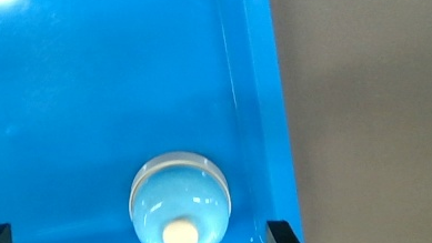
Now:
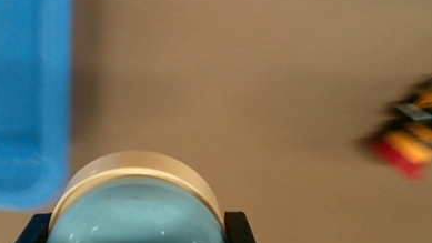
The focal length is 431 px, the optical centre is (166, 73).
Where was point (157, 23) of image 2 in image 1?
[362, 44]
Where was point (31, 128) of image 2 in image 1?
[240, 204]
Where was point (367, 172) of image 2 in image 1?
out of view
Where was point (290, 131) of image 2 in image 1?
out of view
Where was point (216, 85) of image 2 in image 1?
out of view
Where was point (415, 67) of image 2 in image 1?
out of view
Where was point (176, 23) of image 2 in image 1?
[384, 38]
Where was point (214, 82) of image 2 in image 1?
out of view
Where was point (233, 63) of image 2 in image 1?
out of view
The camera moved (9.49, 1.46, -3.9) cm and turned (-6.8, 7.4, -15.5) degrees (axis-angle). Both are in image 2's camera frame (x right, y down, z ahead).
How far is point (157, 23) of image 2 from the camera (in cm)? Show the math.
Match in image 1: (362, 44)
Lens distortion: small
Without the rotation = (362, 44) rotated by (6.8, -7.4, 15.5) degrees = (307, 40)
Parallax in x = 307 - 157 = 150 px
Pixels from centre = 307 - 166 = 141 px
Depth = (focal length · move right - pixels from centre · move ahead) / parallax = (431 · 9.49 - 141 · (-3.9)) / 150 = (4090.19 - (-549.9)) / 150 = 4640.09 / 150 = 30.9 cm
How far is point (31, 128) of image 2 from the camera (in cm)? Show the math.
Match in image 1: (240, 204)
Lens distortion: small
Without the rotation = (240, 204) rotated by (6.8, -7.4, 15.5) degrees = (154, 156)
Parallax in x = 154 - 31 = 123 px
Pixels from centre = 154 - 166 = -12 px
Depth = (focal length · move right - pixels from centre · move ahead) / parallax = (431 · 9.49 - (-12) · (-3.9)) / 123 = (4090.19 - 46.8) / 123 = 4043.39 / 123 = 32.9 cm
